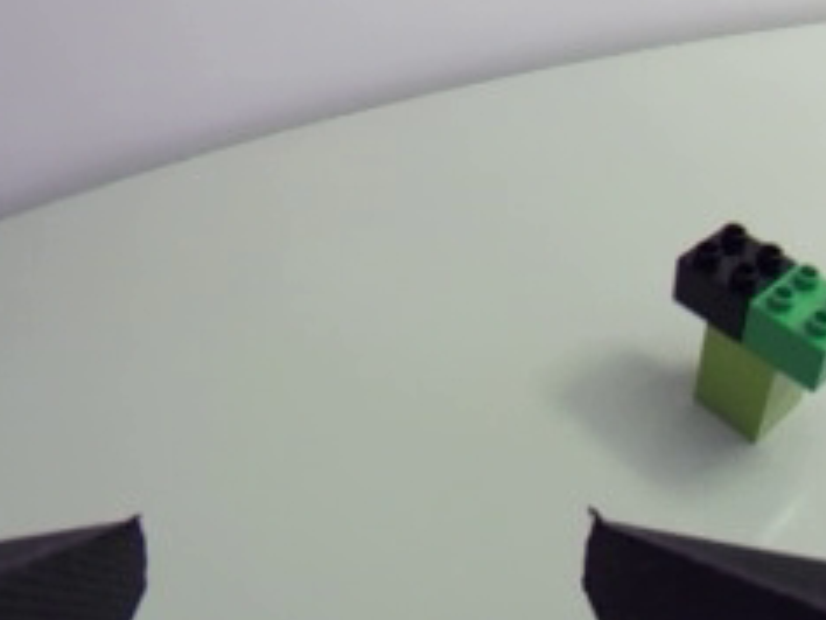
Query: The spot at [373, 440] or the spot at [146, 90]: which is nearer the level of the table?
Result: spot at [373, 440]
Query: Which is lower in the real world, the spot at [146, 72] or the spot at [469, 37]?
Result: spot at [469, 37]
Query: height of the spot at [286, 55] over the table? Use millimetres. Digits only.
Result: 44
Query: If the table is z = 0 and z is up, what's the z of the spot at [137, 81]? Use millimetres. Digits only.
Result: 55
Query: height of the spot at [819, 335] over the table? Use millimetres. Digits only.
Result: 55
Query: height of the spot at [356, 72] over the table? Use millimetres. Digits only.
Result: 19
